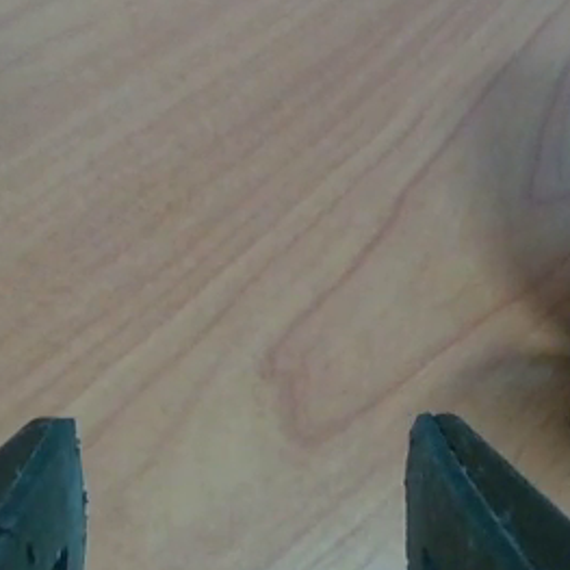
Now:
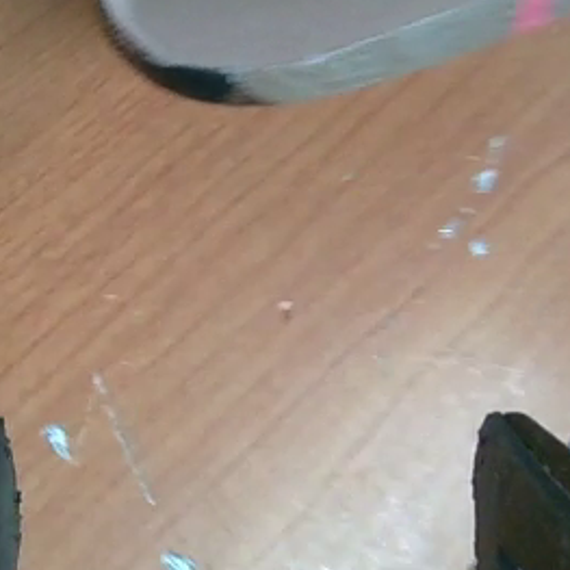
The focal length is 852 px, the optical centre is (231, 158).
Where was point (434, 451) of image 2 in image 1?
out of view
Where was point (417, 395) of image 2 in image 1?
out of view
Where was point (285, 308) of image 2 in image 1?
out of view
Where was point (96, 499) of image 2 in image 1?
out of view
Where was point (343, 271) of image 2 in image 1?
out of view
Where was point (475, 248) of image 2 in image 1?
out of view
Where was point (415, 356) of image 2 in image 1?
out of view
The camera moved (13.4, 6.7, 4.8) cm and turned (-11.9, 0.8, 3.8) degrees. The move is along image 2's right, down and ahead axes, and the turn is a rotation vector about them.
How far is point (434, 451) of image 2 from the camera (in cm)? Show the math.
Match in image 1: out of view, so can't triangulate
Estimated depth ≈ 19.4 cm
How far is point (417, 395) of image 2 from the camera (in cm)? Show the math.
Match in image 1: out of view, so can't triangulate
Estimated depth ≈ 19.4 cm
